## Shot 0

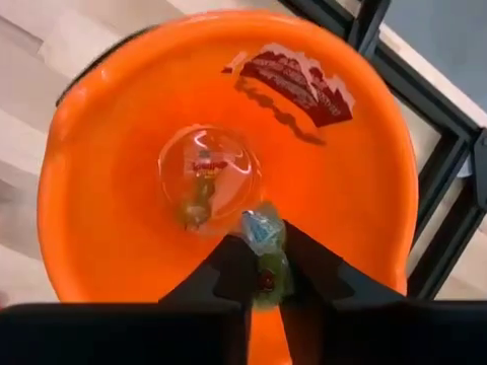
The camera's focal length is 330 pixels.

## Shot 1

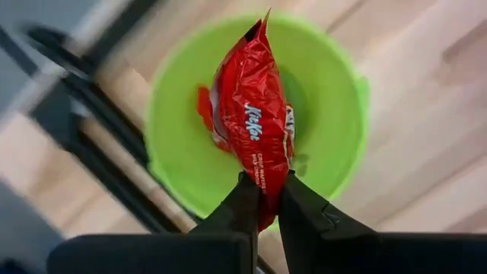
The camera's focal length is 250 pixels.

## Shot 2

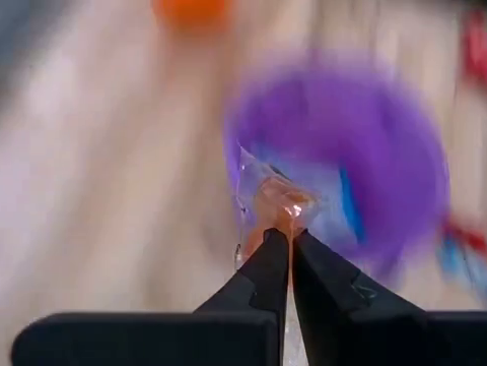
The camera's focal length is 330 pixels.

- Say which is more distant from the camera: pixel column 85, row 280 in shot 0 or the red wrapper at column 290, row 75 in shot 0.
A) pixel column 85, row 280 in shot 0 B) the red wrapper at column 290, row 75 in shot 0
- B
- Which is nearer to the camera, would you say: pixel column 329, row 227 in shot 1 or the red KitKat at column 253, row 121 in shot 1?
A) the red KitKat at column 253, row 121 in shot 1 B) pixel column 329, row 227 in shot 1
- B
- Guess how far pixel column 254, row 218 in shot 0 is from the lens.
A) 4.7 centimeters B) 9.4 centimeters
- B
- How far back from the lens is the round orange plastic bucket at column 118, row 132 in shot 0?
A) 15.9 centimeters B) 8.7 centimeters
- A
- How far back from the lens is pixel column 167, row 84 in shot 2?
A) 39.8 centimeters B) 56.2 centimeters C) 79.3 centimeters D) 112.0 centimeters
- A
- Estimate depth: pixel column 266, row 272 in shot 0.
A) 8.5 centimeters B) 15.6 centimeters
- A
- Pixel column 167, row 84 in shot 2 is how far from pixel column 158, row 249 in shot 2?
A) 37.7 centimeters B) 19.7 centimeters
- B
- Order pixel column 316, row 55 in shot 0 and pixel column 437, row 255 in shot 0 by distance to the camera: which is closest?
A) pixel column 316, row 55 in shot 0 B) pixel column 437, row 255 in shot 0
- A
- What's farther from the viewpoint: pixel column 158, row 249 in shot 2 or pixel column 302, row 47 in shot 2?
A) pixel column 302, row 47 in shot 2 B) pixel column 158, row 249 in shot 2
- A
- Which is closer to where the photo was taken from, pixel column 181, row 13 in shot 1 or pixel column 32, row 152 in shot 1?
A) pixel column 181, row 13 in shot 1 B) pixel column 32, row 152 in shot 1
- A
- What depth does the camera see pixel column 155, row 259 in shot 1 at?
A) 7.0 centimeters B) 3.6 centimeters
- B
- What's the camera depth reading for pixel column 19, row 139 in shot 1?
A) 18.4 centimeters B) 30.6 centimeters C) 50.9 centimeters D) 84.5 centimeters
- B
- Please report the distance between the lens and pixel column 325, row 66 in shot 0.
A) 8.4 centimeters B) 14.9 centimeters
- B
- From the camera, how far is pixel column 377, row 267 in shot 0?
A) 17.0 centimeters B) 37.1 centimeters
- A
